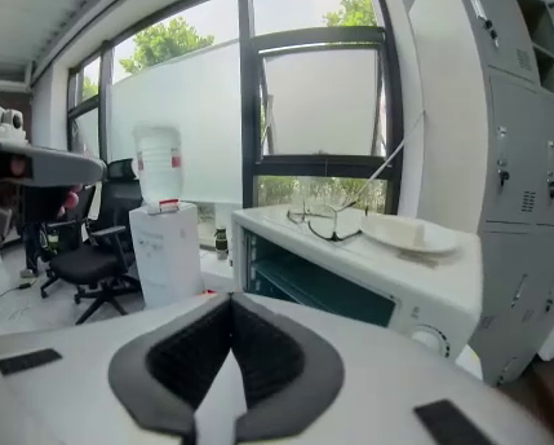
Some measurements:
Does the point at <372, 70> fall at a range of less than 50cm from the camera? no
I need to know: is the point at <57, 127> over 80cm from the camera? yes
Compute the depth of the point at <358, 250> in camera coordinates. Looks like 24.0cm.
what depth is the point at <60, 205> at Around 13.0cm.
